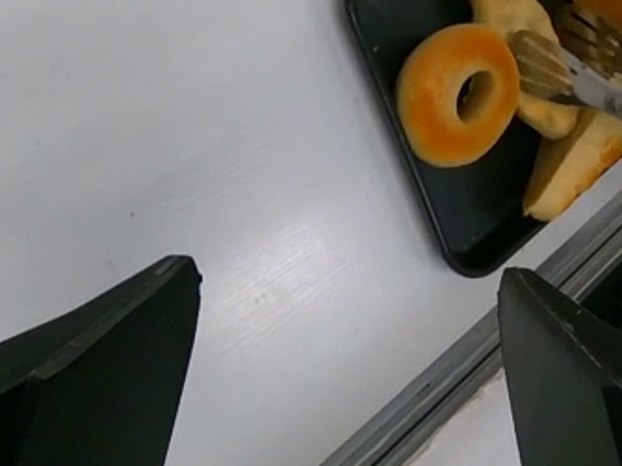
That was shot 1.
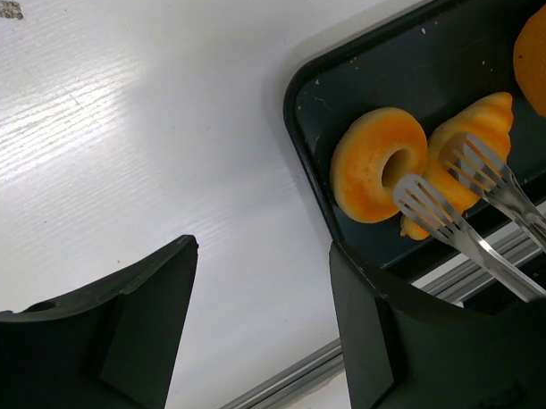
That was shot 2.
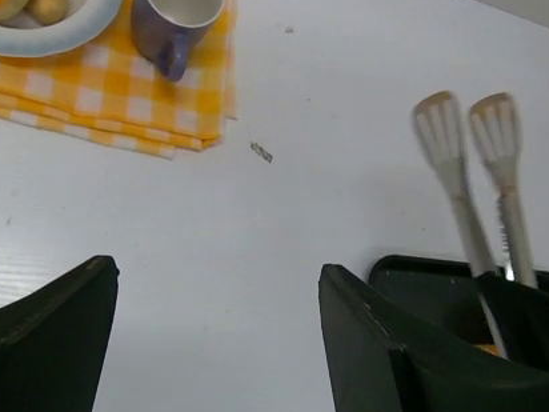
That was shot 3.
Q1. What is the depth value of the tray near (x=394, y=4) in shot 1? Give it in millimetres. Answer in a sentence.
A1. The depth at the tray near (x=394, y=4) in shot 1 is 479mm.

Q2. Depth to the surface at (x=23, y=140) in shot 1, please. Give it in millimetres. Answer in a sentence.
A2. The z-distance from the camera to the surface at (x=23, y=140) in shot 1 is 365mm.

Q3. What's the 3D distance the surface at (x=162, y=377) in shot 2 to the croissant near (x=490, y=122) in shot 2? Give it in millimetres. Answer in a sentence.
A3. The direct distance between the surface at (x=162, y=377) in shot 2 and the croissant near (x=490, y=122) in shot 2 works out to 324mm.

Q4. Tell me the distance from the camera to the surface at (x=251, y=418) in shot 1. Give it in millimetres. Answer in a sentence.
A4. In camera coordinates, the surface at (x=251, y=418) in shot 1 has a depth of 449mm.

